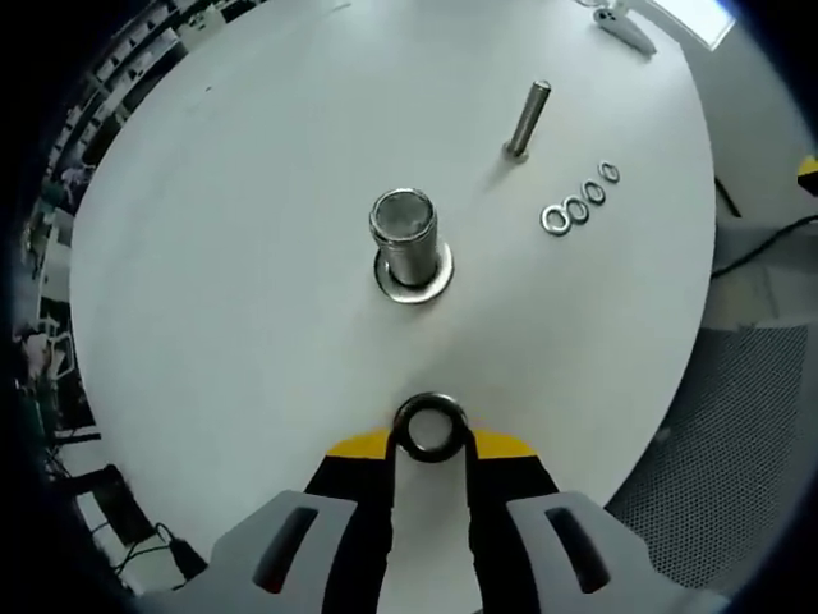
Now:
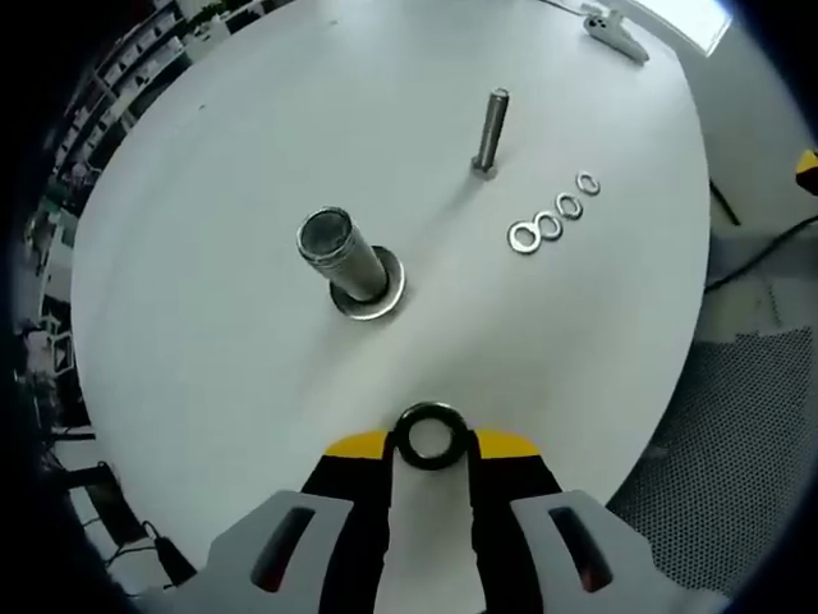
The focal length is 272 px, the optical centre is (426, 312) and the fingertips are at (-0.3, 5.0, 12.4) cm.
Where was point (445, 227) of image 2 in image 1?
[482, 209]
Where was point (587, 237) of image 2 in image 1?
[609, 223]
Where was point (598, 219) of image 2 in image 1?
[619, 206]
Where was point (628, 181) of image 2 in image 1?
[644, 171]
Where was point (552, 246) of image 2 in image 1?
[580, 229]
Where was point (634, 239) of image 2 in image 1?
[650, 226]
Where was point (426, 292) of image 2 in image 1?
[469, 275]
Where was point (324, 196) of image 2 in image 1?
[348, 181]
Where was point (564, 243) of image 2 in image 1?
[589, 228]
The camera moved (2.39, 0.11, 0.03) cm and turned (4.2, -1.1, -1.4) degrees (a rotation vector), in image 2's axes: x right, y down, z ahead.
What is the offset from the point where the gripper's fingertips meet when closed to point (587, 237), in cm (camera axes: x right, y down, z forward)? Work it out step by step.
Match in image 1: (609, 223)
Lens distortion: too large to triangulate
Depth by eye ~ 13.9 cm
Right of the camera ~ 9.7 cm
Down from the camera ~ -4.5 cm
Offset = (right, down, depth) - fingertips = (9.7, -4.5, 13.9) - (-0.3, 5.0, 12.4) = (10.0, -9.5, 1.5) cm
Would closing now pinch that exact spot? no
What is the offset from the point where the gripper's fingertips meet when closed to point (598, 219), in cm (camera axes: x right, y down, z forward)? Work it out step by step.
Match in image 1: (619, 206)
Lens distortion: too large to triangulate
Depth by eye ~ 14.1 cm
Right of the camera ~ 11.0 cm
Down from the camera ~ -5.9 cm
Offset = (right, down, depth) - fingertips = (11.0, -5.9, 14.1) - (-0.3, 5.0, 12.4) = (11.3, -10.9, 1.7) cm
Would closing now pinch that exact spot? no
